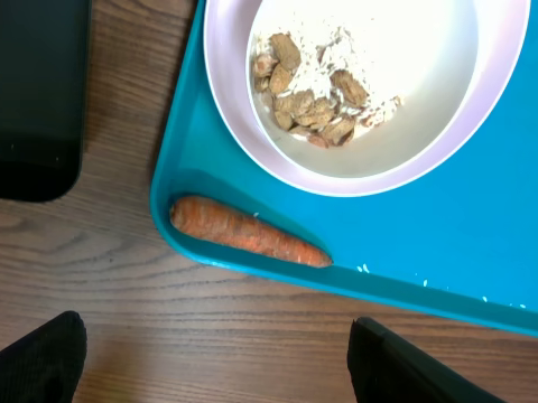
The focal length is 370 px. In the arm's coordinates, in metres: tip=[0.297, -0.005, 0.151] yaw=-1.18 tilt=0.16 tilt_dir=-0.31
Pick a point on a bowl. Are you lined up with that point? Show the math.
Bowl: pixel (498, 17)
Where the gripper would land: (192, 176)
Offset right in the image ~ 0.179 m
Offset up in the image ~ 0.098 m
Image right, in the arm's axes = (cos(yaw), sin(yaw)) = (cos(-1.18), sin(-1.18)) = (0.381, -0.925)
Image up, in the arm's axes = (-sin(yaw), cos(yaw)) = (0.925, 0.381)
Move = offset right * image right + offset up * image up = 0.179 * (0.381, -0.925) + 0.098 * (0.925, 0.381) = (0.159, -0.128) m
New position = tip + move = (0.297, -0.005) + (0.159, -0.128) = (0.456, -0.133) m
Length of the move = sqrt(0.159**2 + (-0.128)**2) = 0.204 m
Lined up (within 0.02 m)? 0.204 >= 0.02, so no
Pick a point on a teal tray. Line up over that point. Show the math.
Teal tray: pixel (460, 239)
Where the gripper would land: (192, 176)
Offset right in the image ~ 0.207 m
Offset up in the image ~ -0.054 m
Image right, in the arm's axes = (cos(yaw), sin(yaw)) = (cos(-1.18), sin(-1.18)) = (0.381, -0.925)
Image up, in the arm's axes = (-sin(yaw), cos(yaw)) = (0.925, 0.381)
Move = offset right * image right + offset up * image up = 0.207 * (0.381, -0.925) + (-0.054) * (0.925, 0.381) = (0.029, -0.212) m
New position = tip + move = (0.297, -0.005) + (0.029, -0.212) = (0.326, -0.217) m
Length of the move = sqrt(0.029**2 + (-0.212)**2) = 0.214 m
Lined up before moving (within 0.02 m)? 0.214 >= 0.02, so no
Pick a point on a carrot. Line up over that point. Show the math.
Carrot: pixel (206, 219)
Where the gripper would land: (192, 176)
Offset right in the image ~ 0.007 m
Offset up in the image ~ -0.021 m
Image right, in the arm's axes = (cos(yaw), sin(yaw)) = (cos(-1.18), sin(-1.18)) = (0.381, -0.925)
Image up, in the arm's axes = (-sin(yaw), cos(yaw)) = (0.925, 0.381)
Move = offset right * image right + offset up * image up = 0.007 * (0.381, -0.925) + (-0.021) * (0.925, 0.381) = (-0.017, -0.014) m
New position = tip + move = (0.297, -0.005) + (-0.017, -0.014) = (0.280, -0.019) m
Length of the move = sqrt((-0.017)**2 + (-0.014)**2) = 0.022 m
Lined up before moving (within 0.02 m)? 0.022 >= 0.02, so no
